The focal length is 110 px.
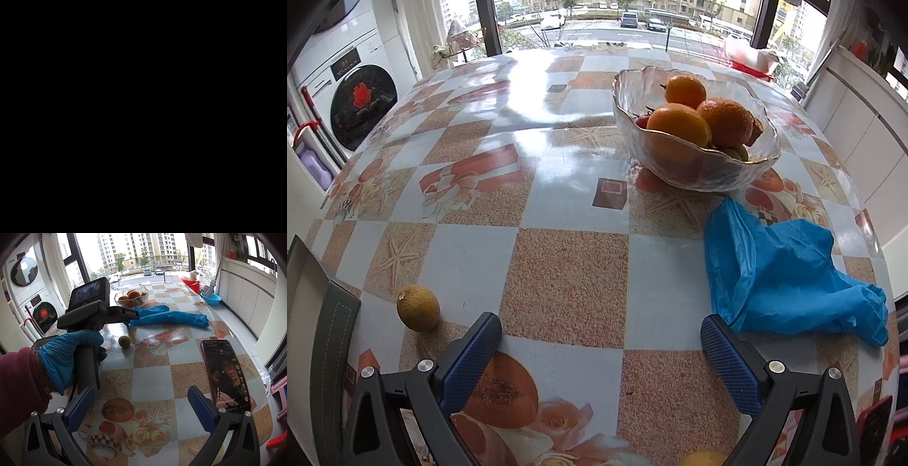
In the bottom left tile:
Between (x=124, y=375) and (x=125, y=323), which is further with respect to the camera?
(x=125, y=323)

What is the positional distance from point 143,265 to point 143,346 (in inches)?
164.02

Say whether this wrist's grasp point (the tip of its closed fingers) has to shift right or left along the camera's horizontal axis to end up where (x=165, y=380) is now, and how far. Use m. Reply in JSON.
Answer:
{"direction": "right", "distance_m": 0.040}

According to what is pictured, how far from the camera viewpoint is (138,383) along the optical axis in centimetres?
17.7

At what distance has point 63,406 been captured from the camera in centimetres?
16.3

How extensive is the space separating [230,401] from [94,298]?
0.27 metres

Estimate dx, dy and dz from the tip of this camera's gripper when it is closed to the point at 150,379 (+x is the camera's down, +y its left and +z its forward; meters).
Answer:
(0.002, -0.016, 0.050)

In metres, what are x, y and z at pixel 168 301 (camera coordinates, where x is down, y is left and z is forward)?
(-0.198, -0.103, 0.359)

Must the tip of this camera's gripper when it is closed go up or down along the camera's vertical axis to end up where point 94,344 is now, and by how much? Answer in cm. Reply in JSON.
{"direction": "up", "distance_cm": 5.2}

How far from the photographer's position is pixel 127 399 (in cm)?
16.2

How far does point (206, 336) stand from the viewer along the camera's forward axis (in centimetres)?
21.9

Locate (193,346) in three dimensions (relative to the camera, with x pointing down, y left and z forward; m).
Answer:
(-0.019, -0.109, 0.208)

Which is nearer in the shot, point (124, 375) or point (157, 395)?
point (157, 395)

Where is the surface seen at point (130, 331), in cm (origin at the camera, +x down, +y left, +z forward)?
(-6.0, 2.5, 27.1)

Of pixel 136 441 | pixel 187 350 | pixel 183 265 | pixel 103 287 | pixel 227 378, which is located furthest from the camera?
pixel 183 265

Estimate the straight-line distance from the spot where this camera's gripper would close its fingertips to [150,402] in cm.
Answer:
4.3

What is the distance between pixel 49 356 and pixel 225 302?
2.00m

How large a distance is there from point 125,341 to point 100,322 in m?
0.08

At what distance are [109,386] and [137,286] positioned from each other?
1.899ft

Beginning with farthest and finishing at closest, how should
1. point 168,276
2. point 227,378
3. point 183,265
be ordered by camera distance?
point 168,276 → point 183,265 → point 227,378

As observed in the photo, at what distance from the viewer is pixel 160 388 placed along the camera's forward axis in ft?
0.54

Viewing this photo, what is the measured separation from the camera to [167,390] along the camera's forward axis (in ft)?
0.53

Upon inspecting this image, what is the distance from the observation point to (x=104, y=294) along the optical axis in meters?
0.16

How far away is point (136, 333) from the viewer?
0.26 metres

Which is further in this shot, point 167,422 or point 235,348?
point 235,348

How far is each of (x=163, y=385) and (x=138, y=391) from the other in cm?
4.0

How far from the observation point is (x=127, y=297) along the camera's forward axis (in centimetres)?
31.8
